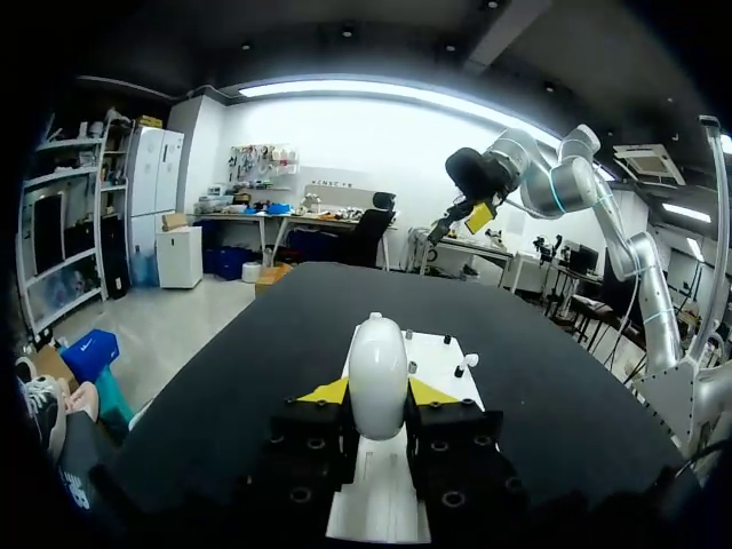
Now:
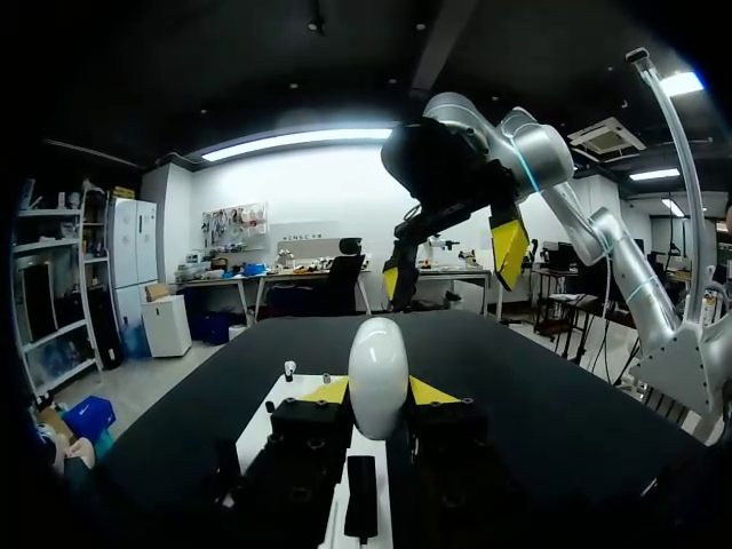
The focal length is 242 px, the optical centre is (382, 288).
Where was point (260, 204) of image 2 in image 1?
[293, 145]
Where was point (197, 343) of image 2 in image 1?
[208, 276]
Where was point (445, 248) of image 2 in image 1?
hidden
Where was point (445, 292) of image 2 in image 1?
[463, 265]
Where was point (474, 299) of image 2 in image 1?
[490, 277]
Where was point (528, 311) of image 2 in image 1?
[537, 303]
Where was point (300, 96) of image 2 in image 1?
[351, 45]
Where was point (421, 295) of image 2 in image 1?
[439, 263]
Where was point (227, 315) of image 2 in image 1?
[242, 251]
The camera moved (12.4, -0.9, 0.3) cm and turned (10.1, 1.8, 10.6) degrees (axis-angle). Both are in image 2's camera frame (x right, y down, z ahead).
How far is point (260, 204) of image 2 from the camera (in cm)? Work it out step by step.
Match in image 1: (293, 145)
Lens distortion: too large to triangulate
Depth ≈ 286.7 cm
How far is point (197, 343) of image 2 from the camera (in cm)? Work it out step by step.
Match in image 1: (208, 276)
Lens distortion: too large to triangulate
Depth ≈ 222.1 cm
